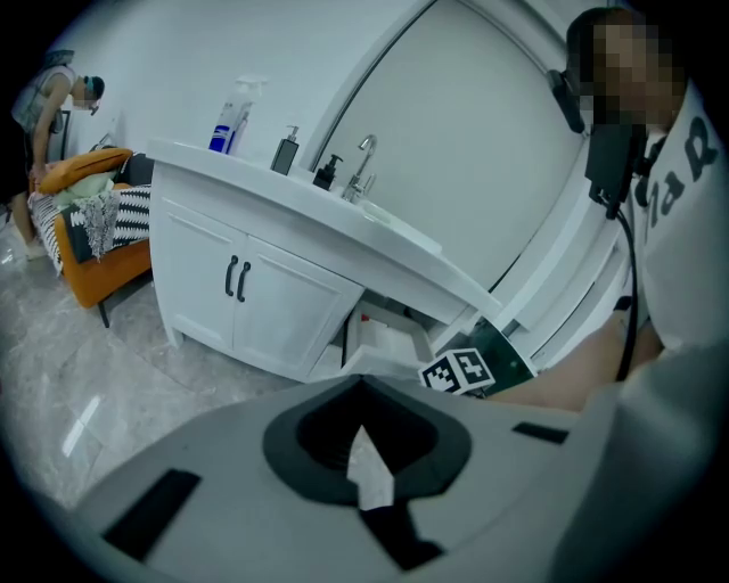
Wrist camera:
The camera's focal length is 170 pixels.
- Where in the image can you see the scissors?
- No scissors in this image.
- Where in the image can you see a tap?
- (365, 159)
